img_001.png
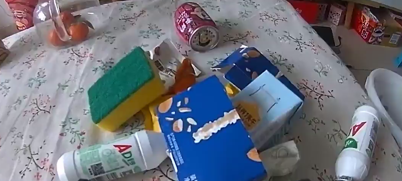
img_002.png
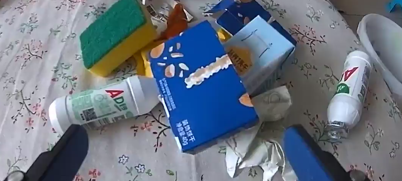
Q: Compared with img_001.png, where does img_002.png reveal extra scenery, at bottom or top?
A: bottom
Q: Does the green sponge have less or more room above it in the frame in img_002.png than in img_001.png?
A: less
